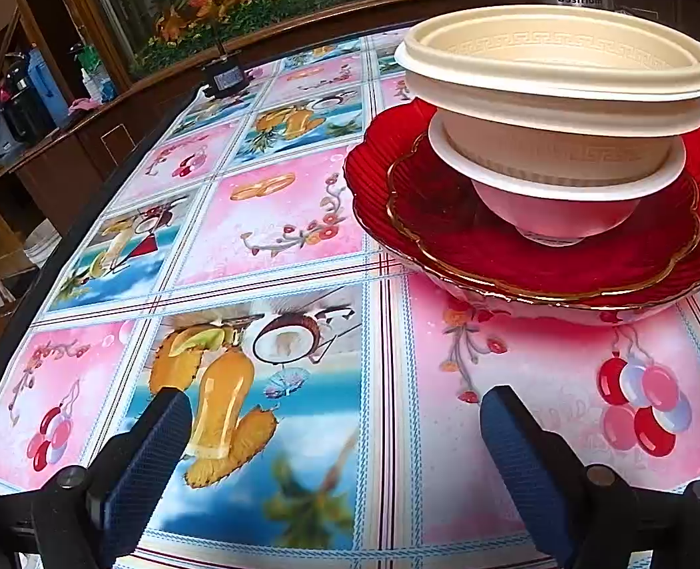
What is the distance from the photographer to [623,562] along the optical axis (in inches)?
1.72

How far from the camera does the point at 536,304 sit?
121 mm

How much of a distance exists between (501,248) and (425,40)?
11.0 centimetres

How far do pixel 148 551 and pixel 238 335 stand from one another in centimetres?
11.5

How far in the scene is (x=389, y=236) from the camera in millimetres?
160

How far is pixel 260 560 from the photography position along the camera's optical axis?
0.390ft

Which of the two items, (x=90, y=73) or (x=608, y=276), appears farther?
(x=90, y=73)

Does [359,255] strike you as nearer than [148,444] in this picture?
No

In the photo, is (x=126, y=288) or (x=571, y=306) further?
(x=126, y=288)

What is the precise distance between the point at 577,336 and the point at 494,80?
10.5 centimetres

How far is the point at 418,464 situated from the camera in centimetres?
13.4

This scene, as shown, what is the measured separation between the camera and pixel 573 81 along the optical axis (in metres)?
0.10

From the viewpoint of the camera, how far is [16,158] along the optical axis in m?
1.23

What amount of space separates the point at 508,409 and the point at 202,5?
1471 mm

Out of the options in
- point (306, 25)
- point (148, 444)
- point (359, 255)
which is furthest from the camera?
point (306, 25)

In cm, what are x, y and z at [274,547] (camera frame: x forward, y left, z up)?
(12.2, 2.6, -9.3)

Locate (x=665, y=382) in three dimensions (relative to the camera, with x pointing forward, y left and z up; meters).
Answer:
(0.123, -0.124, -0.039)

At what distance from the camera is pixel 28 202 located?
5.295ft

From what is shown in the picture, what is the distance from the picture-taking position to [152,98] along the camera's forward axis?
125.7 cm

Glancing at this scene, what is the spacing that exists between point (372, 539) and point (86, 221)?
423 mm

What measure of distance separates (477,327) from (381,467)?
7.1cm

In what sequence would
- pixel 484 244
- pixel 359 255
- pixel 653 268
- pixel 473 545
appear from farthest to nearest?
1. pixel 359 255
2. pixel 484 244
3. pixel 653 268
4. pixel 473 545

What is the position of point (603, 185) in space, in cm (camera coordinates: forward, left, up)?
(13.2, -9.7, 3.7)
